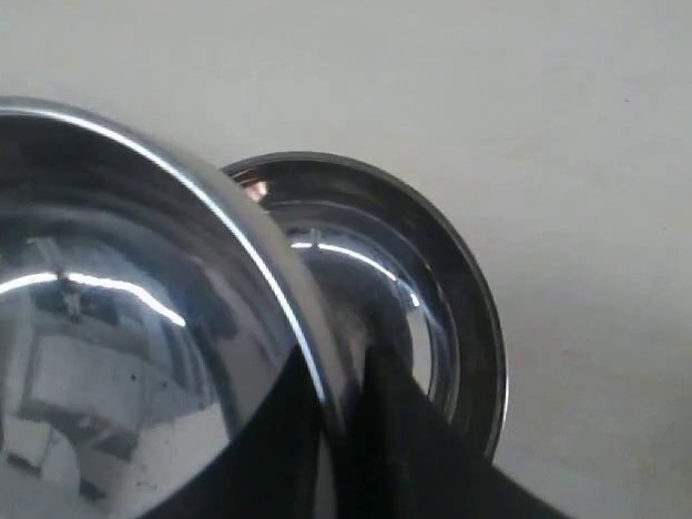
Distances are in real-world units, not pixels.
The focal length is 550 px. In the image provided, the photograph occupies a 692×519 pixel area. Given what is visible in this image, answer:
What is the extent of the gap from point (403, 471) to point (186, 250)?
9.4cm

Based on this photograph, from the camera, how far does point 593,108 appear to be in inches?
8.55

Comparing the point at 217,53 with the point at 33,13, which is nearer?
the point at 217,53

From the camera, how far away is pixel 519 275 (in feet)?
0.72

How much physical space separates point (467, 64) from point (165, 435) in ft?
0.61

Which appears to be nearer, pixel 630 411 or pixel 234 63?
pixel 630 411

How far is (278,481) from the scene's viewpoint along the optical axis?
0.07m

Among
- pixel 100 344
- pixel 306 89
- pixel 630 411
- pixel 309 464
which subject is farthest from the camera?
pixel 306 89

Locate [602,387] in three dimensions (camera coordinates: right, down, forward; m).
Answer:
(0.096, 0.048, 0.208)

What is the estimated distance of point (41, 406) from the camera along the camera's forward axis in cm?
15.3

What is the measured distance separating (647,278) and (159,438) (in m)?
0.18

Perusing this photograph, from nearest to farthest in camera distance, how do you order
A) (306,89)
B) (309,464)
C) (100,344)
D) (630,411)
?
(309,464)
(100,344)
(630,411)
(306,89)

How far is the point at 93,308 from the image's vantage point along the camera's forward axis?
15.3 cm

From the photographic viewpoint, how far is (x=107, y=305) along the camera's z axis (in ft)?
0.50

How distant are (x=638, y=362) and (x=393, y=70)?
6.07 inches

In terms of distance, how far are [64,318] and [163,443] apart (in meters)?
0.04

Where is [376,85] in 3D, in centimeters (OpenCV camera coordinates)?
(1.4, -7.8, 24.3)

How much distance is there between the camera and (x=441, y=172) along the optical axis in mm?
232

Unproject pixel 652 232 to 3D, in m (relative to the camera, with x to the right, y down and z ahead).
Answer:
(0.115, -0.010, 0.208)

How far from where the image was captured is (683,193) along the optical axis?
0.21 metres

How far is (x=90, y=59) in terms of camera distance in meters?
0.29

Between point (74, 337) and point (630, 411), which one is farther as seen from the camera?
point (630, 411)

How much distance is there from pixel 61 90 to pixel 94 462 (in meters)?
0.22
